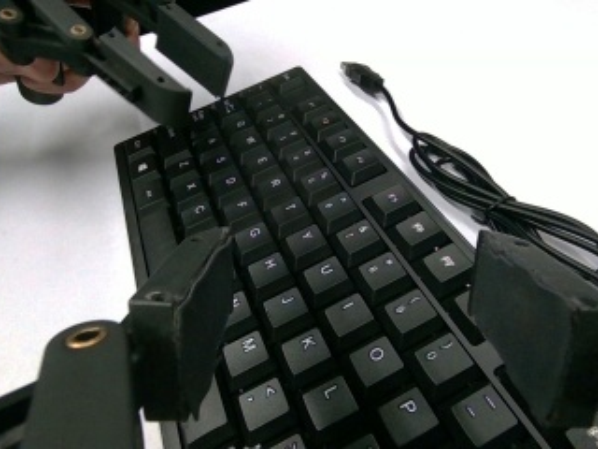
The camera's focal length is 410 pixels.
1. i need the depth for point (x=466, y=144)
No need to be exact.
8 in.
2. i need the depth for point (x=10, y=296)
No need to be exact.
8 in.
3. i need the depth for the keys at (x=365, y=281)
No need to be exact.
6 in.
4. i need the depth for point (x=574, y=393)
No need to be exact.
3 in.
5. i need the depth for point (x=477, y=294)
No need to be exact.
4 in.
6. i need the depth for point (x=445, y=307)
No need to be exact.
5 in.
